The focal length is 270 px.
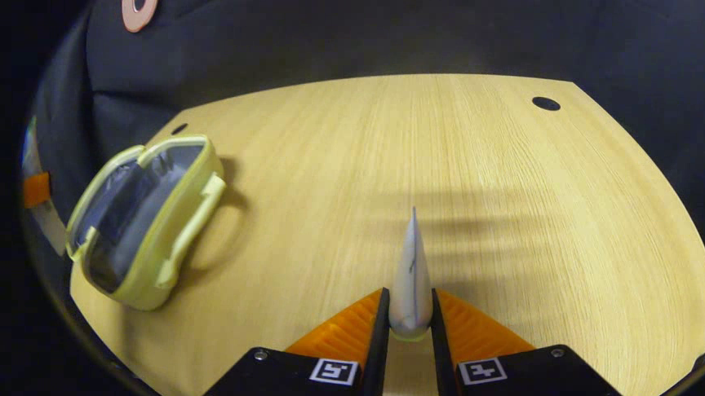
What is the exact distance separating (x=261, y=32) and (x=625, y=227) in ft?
2.32

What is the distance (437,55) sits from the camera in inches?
16.98

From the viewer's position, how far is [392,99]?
1.425 feet

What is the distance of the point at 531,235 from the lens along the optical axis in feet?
0.68

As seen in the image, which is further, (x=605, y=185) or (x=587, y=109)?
(x=587, y=109)

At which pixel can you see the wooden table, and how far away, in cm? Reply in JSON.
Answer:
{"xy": [494, 193], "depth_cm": 25.3}

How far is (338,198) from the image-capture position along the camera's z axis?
11.72 inches

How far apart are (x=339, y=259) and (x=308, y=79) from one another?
474 mm

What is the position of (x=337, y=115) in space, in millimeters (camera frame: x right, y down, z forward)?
(-30, -158, 429)

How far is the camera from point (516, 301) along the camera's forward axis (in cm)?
17.2

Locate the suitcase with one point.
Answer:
(142, 228)

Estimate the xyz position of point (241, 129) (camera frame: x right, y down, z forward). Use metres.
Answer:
(-0.227, -0.148, 0.476)

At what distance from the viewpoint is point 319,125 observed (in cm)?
41.7

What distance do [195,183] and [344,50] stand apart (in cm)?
39.8

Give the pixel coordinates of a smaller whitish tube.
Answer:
[411,274]

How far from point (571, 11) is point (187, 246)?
75.3 cm

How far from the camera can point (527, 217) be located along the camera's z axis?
22.2cm

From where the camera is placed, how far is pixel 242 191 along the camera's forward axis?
34.5 centimetres

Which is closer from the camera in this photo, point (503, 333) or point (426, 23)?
point (503, 333)

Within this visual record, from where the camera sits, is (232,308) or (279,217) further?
(279,217)
